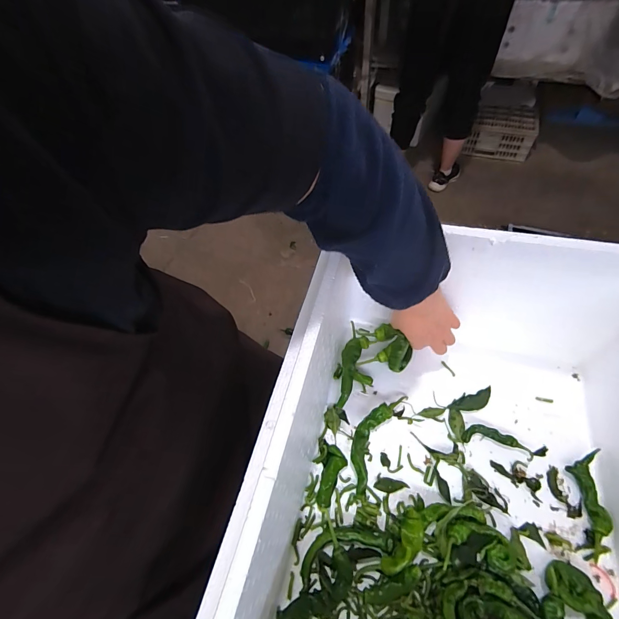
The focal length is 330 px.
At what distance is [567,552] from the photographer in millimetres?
416

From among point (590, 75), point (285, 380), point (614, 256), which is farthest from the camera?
point (590, 75)

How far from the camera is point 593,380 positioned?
0.49 meters

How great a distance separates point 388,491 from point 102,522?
0.36 meters

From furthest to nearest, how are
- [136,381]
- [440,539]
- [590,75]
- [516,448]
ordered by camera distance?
1. [590,75]
2. [516,448]
3. [440,539]
4. [136,381]

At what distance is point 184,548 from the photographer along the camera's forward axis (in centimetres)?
37.4

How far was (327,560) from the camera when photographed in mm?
424

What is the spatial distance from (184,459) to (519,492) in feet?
1.47

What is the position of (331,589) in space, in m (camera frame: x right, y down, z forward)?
(0.026, 0.341, 0.402)

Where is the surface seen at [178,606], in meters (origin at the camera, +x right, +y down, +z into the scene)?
(-0.145, 0.328, 0.364)

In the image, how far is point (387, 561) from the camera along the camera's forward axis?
40.3 centimetres

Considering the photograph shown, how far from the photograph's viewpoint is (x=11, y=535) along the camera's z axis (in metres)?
0.18

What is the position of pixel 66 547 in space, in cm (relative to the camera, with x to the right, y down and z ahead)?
(-16.8, 16.4, 22.8)

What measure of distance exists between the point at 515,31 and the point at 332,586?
220.4 cm

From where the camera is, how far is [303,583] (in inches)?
16.35

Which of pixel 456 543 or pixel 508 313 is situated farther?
pixel 508 313

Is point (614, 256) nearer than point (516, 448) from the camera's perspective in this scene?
Yes

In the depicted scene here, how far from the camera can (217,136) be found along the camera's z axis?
18.7 centimetres

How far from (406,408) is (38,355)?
48.7 centimetres

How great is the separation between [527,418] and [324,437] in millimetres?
314

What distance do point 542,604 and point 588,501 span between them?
0.14 meters

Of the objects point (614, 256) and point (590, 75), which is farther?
point (590, 75)

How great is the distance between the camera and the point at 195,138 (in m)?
0.18
